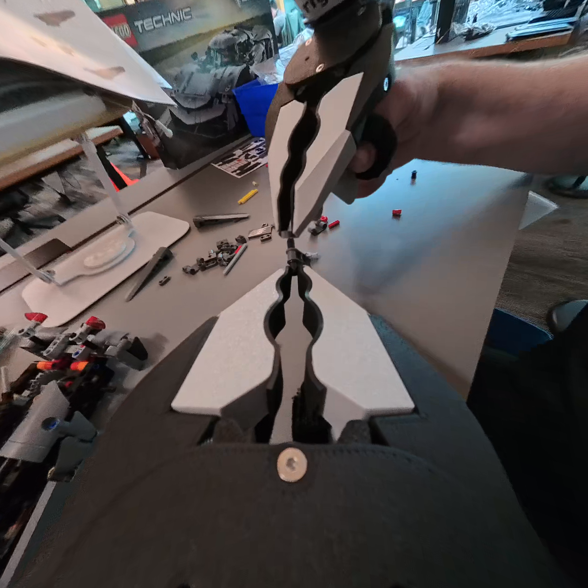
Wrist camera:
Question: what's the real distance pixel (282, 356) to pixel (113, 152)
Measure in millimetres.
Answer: 6044 millimetres

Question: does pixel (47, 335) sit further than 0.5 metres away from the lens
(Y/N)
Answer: N

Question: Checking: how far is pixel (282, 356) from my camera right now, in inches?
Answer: 8.1 inches

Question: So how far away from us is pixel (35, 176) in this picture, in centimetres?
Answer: 139.5 centimetres

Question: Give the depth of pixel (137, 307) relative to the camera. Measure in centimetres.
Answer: 28.9 centimetres

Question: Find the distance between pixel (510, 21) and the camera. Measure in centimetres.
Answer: 125.7 centimetres

